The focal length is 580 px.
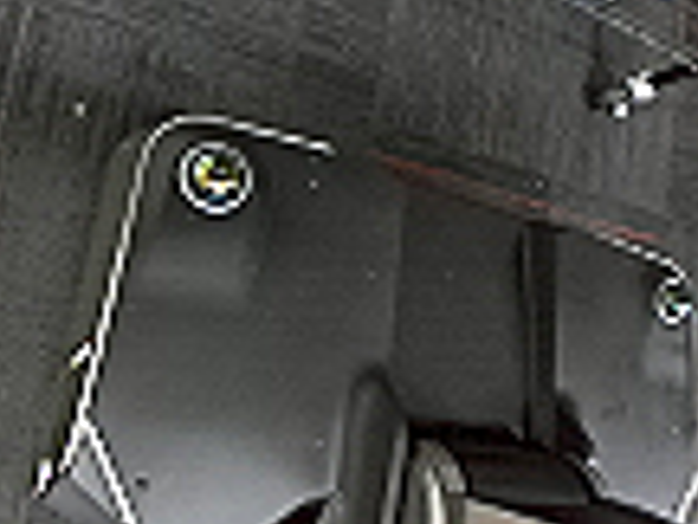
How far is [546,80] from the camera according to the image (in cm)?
96.6

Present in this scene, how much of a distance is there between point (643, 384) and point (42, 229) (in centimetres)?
67.8

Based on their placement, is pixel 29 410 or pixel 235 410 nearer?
pixel 235 410

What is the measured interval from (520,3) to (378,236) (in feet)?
2.141

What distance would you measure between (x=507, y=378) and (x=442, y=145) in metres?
0.419

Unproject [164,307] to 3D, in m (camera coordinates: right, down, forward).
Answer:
(-0.131, 0.033, 0.433)

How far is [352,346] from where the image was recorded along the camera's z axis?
48.5cm

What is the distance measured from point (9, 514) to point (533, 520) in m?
0.545

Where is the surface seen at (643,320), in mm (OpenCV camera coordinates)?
(342, 68, 639)

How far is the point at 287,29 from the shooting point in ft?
2.582

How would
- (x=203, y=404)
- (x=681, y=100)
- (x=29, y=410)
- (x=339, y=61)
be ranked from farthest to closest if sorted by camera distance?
1. (x=681, y=100)
2. (x=339, y=61)
3. (x=29, y=410)
4. (x=203, y=404)

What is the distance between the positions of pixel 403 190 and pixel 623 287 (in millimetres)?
297

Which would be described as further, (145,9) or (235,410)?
(145,9)

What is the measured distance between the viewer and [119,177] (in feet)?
1.606

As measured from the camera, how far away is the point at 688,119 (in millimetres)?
1110

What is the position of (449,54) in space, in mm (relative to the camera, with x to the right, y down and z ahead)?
(156, -318, 890)

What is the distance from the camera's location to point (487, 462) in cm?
43.9

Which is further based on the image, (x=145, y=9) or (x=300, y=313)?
(x=145, y=9)

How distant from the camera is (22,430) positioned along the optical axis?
2.068ft

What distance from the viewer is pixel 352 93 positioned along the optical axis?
0.818 meters

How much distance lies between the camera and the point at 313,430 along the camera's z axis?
45.7 centimetres

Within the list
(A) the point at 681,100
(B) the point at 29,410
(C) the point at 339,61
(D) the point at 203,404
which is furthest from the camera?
(A) the point at 681,100

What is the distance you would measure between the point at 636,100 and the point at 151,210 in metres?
0.846
